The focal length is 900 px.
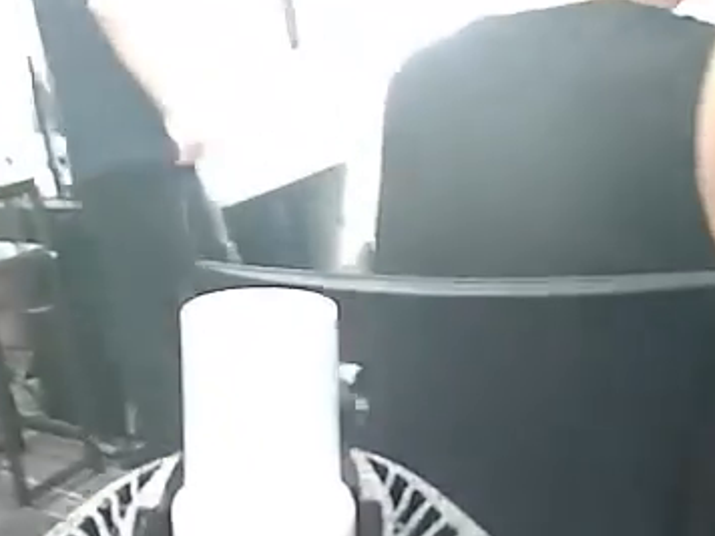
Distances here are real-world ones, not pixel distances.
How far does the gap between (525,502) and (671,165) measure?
28.1cm

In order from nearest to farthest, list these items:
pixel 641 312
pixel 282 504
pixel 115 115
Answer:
pixel 282 504
pixel 641 312
pixel 115 115

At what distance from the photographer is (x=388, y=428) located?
0.690 metres

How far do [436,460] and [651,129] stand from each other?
0.304 m

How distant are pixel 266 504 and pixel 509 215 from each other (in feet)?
2.169

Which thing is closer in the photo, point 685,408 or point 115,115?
point 685,408

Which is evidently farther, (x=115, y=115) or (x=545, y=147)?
(x=115, y=115)

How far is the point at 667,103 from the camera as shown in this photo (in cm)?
70.9

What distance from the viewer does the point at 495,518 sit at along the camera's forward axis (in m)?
0.696

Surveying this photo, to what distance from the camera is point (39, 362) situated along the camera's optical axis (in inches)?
98.19

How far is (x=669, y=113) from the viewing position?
2.323 ft

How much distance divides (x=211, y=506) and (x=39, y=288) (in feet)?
7.971

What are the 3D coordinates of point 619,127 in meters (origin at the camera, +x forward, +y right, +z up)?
(0.719, 0.204, 0.109)

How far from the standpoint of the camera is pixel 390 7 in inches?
97.92

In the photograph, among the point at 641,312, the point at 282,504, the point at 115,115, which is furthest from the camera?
the point at 115,115

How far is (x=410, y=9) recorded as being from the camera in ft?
8.055

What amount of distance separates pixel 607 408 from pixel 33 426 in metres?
2.182

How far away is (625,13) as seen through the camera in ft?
2.492

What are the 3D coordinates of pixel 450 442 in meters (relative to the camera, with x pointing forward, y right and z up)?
(0.671, 0.070, -0.131)

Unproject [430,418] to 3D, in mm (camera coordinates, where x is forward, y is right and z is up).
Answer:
(669, 55, -112)

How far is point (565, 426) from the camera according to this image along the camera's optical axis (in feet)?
2.102

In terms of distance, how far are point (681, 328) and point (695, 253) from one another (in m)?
0.124
